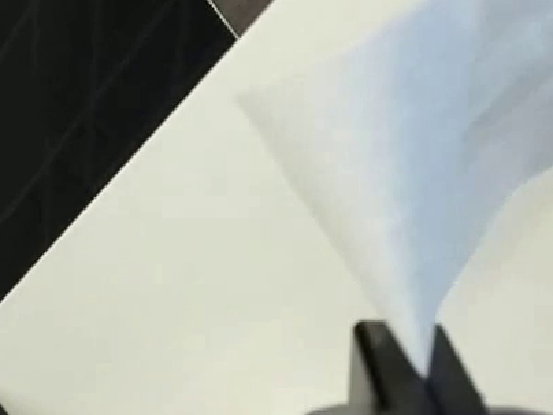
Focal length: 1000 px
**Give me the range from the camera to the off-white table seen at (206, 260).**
347 millimetres.

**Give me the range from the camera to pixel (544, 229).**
262 millimetres.

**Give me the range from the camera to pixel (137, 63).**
1681 millimetres.

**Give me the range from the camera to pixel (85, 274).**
396 millimetres.

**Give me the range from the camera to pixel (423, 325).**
160 millimetres.

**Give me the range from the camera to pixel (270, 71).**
293 millimetres.

